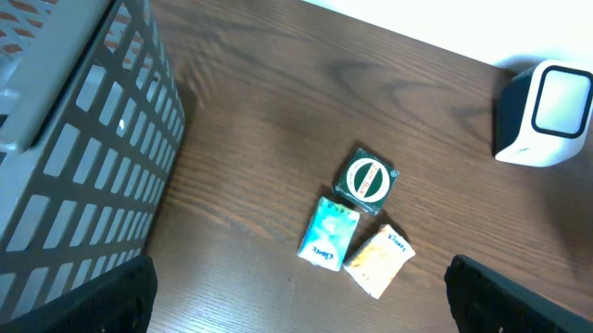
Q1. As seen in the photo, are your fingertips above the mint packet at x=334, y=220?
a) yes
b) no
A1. b)

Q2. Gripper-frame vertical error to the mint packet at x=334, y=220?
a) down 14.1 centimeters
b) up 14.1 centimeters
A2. a)

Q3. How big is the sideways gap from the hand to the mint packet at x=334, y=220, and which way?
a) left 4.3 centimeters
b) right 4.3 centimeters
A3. b)

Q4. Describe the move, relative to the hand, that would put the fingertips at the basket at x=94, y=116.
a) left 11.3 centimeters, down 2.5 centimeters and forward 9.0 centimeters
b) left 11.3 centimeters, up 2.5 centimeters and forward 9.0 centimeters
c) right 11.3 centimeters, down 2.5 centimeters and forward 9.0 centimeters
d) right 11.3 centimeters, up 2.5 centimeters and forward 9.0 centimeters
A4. b)

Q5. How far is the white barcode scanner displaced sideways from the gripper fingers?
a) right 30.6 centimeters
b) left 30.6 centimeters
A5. a)

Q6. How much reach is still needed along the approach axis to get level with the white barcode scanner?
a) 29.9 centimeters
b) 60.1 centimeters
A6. a)

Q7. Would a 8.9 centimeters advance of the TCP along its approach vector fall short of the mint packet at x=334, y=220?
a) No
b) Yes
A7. b)

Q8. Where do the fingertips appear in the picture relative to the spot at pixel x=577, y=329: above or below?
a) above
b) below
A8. a)

